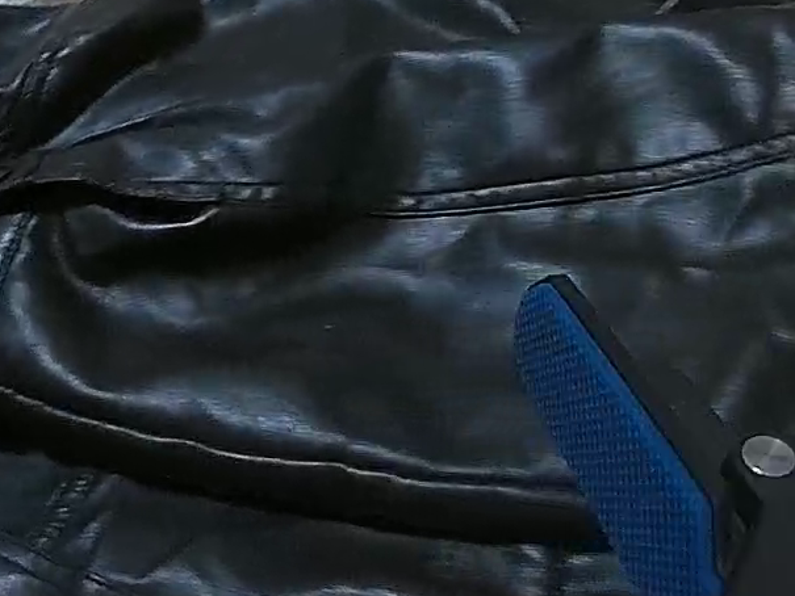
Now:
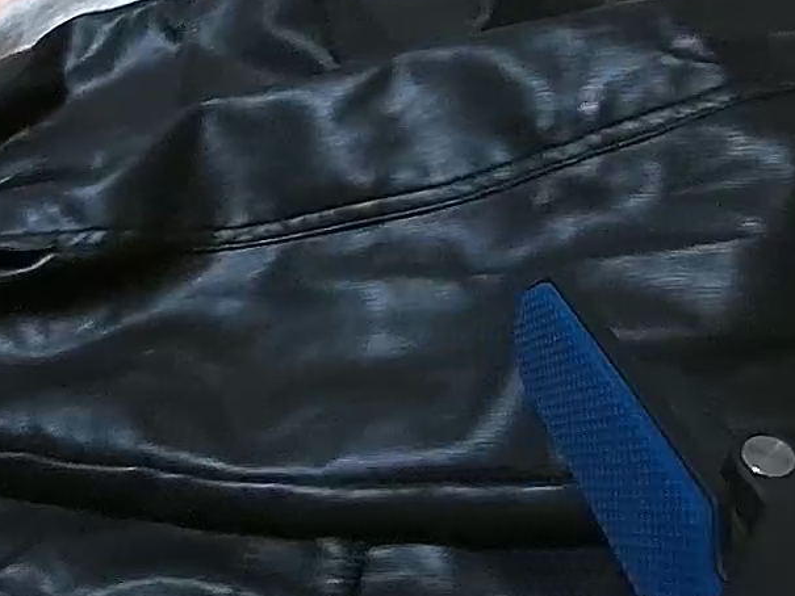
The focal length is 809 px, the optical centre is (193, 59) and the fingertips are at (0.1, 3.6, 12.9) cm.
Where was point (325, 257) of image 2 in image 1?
[517, 235]
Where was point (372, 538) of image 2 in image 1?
[570, 545]
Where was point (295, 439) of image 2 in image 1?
[492, 435]
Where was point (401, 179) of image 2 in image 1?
[604, 157]
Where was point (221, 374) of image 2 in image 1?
[411, 359]
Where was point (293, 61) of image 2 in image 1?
[473, 19]
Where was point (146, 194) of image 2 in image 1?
[324, 149]
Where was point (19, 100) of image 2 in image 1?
[153, 28]
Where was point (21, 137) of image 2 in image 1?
[150, 70]
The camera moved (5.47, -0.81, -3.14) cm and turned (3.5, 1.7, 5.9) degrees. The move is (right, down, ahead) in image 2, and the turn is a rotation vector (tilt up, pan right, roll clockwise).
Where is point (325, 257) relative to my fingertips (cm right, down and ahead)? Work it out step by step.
Same point in image 1: (517, 235)
Lens distortion: too large to triangulate
Estimated depth ~ 24.9 cm
Right of the camera ~ 4.2 cm
Down from the camera ~ 6.3 cm
Offset = (right, down, depth) - fingertips = (4.2, 6.3, 24.9) - (0.1, 3.6, 12.9) = (4.1, 2.7, 12.0) cm
Between the fingers? no
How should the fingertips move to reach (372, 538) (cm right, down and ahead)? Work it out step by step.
Same point in image 1: (570, 545)
Lens distortion: too large to triangulate
Estimated depth ~ 18.2 cm
Right of the camera ~ 4.7 cm
Down from the camera ~ 12.6 cm
Offset = (right, down, depth) - fingertips = (4.7, 12.6, 18.2) - (0.1, 3.6, 12.9) = (4.6, 9.0, 5.3) cm
Between the fingers? no
